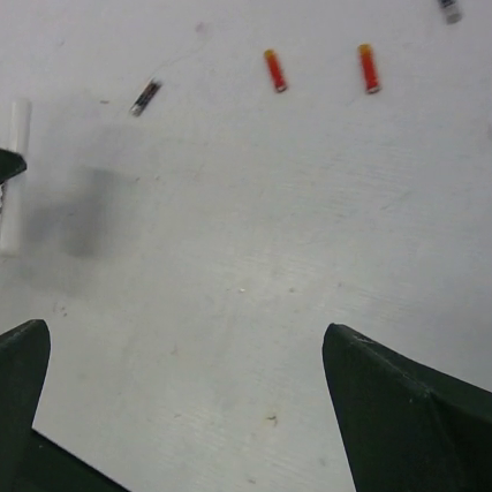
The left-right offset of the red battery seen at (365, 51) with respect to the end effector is 146 millimeters right.
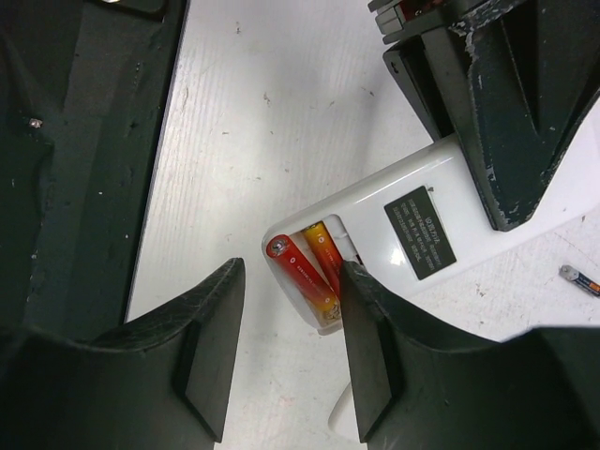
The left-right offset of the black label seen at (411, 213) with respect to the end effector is 47 millimeters right.
